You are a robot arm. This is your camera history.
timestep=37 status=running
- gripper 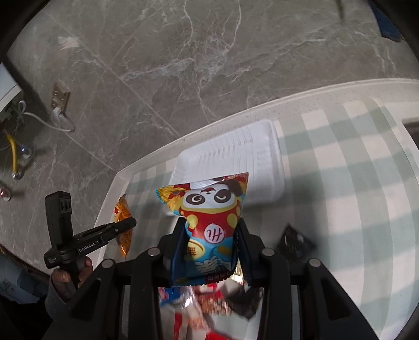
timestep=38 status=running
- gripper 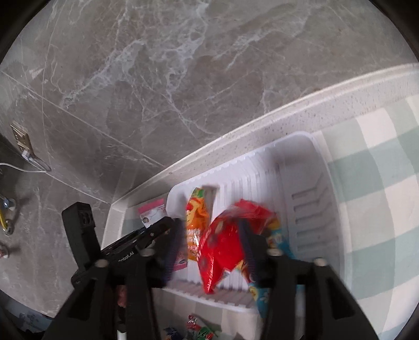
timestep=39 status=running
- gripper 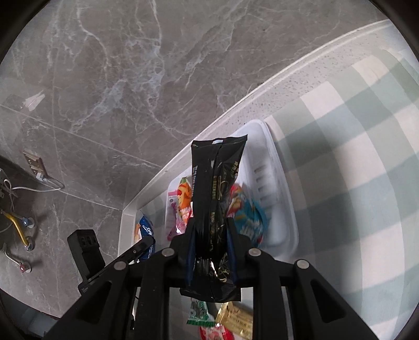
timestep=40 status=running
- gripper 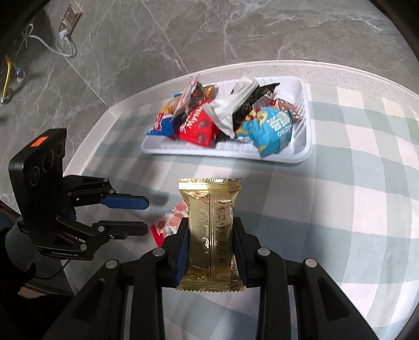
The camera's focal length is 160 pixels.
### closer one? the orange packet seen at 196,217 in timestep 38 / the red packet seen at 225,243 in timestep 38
red packet

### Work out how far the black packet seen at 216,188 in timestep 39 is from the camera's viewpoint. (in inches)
4.2

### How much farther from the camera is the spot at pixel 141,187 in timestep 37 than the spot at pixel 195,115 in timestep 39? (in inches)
12.0

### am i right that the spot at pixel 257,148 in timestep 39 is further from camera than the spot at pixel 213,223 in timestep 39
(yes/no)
Yes.

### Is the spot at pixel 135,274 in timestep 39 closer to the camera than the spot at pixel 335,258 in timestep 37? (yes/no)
Yes.

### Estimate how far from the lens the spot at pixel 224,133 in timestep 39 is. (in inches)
10.2

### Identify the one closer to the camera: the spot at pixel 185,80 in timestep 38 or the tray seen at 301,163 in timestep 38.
spot at pixel 185,80 in timestep 38

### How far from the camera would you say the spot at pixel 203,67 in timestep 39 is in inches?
6.6

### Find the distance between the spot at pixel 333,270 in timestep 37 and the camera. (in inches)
5.4

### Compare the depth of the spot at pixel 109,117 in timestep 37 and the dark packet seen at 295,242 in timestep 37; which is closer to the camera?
dark packet seen at 295,242 in timestep 37

